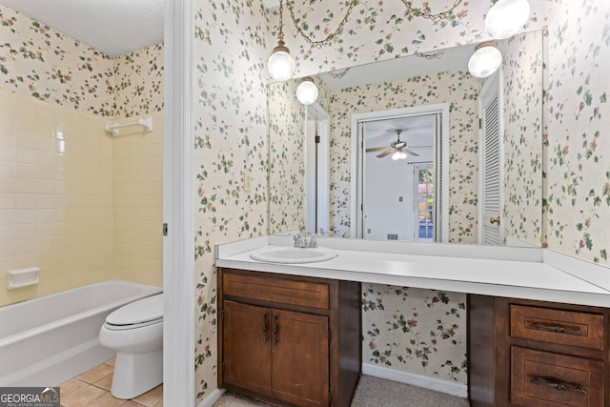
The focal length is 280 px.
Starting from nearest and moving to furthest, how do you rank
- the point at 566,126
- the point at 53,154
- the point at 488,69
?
the point at 566,126, the point at 488,69, the point at 53,154

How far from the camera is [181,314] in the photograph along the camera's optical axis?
4.50 ft

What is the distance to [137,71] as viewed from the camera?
269cm

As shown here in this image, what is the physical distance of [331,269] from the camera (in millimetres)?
1323

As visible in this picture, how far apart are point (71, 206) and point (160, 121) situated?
41.4 inches

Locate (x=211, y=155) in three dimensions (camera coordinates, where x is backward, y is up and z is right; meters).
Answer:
(-1.52, 0.26, -0.51)

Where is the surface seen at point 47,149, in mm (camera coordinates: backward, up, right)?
(-2283, 439, -2082)

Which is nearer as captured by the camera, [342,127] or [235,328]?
[235,328]

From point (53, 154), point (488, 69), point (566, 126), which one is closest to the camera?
point (566, 126)

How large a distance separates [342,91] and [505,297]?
146 cm

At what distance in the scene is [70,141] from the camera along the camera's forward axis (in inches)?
96.0

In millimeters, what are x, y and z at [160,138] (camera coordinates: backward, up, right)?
(-2537, 581, -1296)

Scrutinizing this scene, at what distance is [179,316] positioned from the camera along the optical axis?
137cm

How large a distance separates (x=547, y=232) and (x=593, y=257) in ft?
1.21

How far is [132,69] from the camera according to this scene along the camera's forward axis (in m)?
2.71

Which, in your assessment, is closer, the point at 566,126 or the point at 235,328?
the point at 566,126

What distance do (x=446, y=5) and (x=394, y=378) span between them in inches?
88.0

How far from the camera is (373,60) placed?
1767mm

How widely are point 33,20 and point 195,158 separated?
210 centimetres

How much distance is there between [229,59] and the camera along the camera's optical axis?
1647 millimetres

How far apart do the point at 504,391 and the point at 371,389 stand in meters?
0.84

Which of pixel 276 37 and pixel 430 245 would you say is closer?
pixel 430 245

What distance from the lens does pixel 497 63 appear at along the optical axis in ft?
4.97
